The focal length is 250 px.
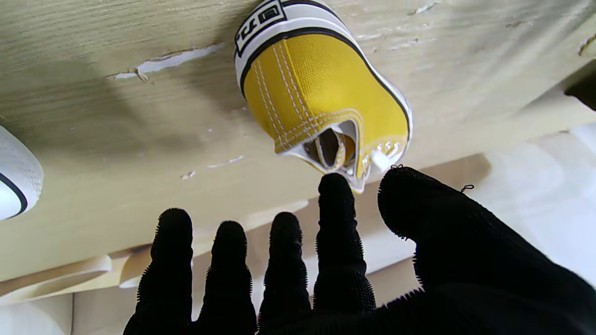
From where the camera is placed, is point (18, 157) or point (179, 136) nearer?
point (18, 157)

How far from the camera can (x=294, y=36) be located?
0.11 m

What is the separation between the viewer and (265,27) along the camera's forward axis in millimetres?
114

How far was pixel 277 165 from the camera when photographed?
0.30 metres

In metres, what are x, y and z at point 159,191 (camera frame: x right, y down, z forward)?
(-0.148, 0.026, 0.286)

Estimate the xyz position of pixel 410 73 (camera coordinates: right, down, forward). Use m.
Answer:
(0.099, -0.080, 0.211)

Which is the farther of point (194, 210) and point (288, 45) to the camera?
point (194, 210)

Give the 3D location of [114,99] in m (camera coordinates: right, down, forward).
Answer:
(-0.108, -0.042, 0.154)

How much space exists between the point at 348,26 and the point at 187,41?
92 mm

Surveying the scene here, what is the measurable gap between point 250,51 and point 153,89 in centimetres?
7.7

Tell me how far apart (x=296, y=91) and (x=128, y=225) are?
0.35m

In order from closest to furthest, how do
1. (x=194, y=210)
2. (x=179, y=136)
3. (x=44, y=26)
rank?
(x=44, y=26) → (x=179, y=136) → (x=194, y=210)

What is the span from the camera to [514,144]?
0.49 metres

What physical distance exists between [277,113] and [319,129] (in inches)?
0.79

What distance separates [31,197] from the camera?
0.508 ft

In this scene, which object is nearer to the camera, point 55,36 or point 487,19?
point 55,36

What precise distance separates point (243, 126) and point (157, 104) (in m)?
0.07

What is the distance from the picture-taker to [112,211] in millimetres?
301

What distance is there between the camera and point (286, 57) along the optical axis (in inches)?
4.30

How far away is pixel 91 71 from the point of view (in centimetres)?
13.4

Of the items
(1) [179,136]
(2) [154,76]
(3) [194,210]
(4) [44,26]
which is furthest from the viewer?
(3) [194,210]

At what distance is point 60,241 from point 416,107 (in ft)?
1.58

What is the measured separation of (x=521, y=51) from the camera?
225 millimetres
